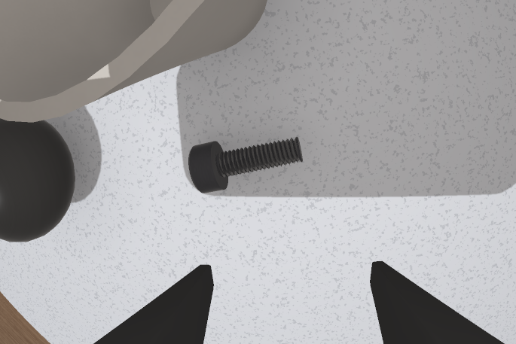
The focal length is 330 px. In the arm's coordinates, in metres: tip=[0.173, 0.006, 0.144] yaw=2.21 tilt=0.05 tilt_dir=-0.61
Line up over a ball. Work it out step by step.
Ball: pixel (20, 178)
Going straight down, the gripper lands at: (296, 189)
Gap right in the image ≈ -0.099 m
Gap up in the image ≈ 0.019 m
Image right, in the arm's axes = (cos(yaw), sin(yaw)) = (cos(2.21), sin(2.21)) = (-0.597, 0.803)
Image up, in the arm's axes = (-sin(yaw), cos(yaw)) = (-0.803, -0.597)
Move = gap right × image right + gap up × image up = -0.099 × (-0.597, 0.803) + 0.019 × (-0.803, -0.597) = (0.044, -0.091) m
Goal = tip + move = (0.173, 0.006) + (0.044, -0.091) = (0.217, -0.085) m
Length of the move = √(0.044² + (-0.091)²) = 0.101 m
Lined up before moving (within 0.02 m)? 0.101 ≥ 0.02, so no
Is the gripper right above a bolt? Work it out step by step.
Bolt: pixel (222, 165)
Going straight down, the gripper lands at: (296, 189)
Gap right in the image ≈ -0.028 m
Gap up in the image ≈ 0.014 m
Image right, in the arm's axes = (cos(yaw), sin(yaw)) = (cos(2.21), sin(2.21)) = (-0.597, 0.803)
Image up, in the arm's axes = (-sin(yaw), cos(yaw)) = (-0.803, -0.597)
Move = gap right × image right + gap up × image up = -0.028 × (-0.597, 0.803) + 0.014 × (-0.803, -0.597) = (0.005, -0.031) m
Goal = tip + move = (0.173, 0.006) + (0.005, -0.031) = (0.178, -0.025) m
Length of the move = √(0.005² + (-0.031)²) = 0.031 m
Lined up (within 0.02 m)? 0.031 ≥ 0.02, so no
